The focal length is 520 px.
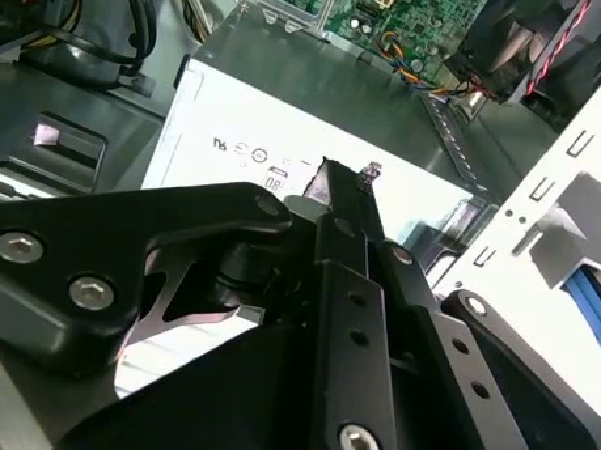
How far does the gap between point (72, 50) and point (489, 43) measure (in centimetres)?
26.0

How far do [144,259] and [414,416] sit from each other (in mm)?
49

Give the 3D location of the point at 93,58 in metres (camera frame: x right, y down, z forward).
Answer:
(-0.138, -0.111, 0.344)

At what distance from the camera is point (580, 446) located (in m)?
0.086

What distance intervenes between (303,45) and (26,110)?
16.6 centimetres

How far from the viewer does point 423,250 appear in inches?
9.12

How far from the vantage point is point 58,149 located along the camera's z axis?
22.5cm

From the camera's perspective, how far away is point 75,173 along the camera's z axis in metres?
0.228

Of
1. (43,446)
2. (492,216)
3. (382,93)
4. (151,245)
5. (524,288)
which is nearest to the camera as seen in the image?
(43,446)

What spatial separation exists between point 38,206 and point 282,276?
50 millimetres

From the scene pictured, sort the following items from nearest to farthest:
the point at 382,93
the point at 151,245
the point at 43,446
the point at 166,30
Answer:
the point at 43,446 → the point at 151,245 → the point at 382,93 → the point at 166,30

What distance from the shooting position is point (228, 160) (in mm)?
220

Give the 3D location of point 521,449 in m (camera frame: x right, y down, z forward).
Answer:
(0.031, 0.031, 0.071)

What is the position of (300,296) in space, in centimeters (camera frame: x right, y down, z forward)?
(0.0, 1.4, 10.0)

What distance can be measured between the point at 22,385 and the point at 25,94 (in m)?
0.297

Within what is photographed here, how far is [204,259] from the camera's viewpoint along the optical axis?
0.105 m

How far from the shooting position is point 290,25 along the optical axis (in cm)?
30.1

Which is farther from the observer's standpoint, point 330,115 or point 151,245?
point 330,115

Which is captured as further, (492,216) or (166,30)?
(166,30)

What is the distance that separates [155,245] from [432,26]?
284mm

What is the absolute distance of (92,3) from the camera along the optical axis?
326 millimetres

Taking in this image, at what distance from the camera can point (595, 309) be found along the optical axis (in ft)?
1.167
